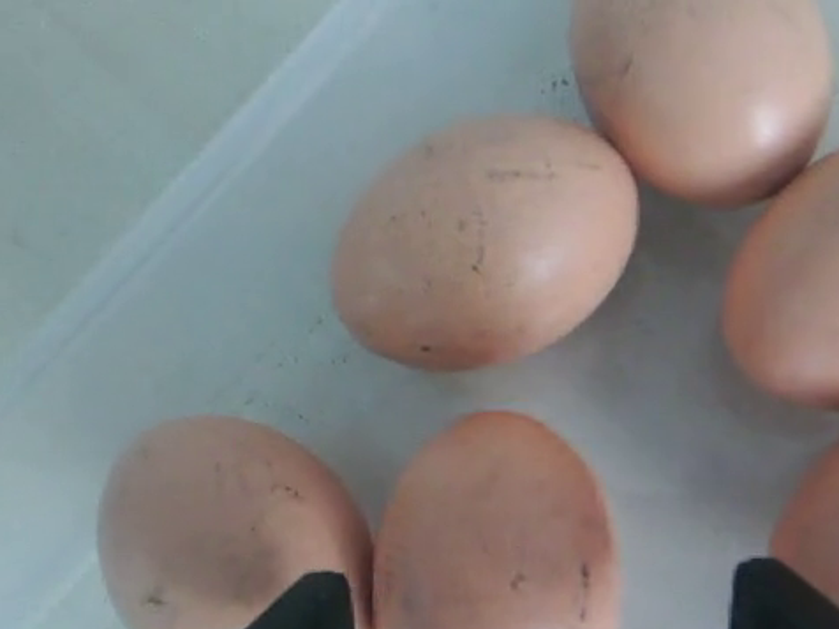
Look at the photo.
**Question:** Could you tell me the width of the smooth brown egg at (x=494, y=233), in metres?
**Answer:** I'd estimate 0.050 metres.

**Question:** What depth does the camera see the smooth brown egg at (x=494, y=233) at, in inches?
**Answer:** Depth: 5.5 inches.

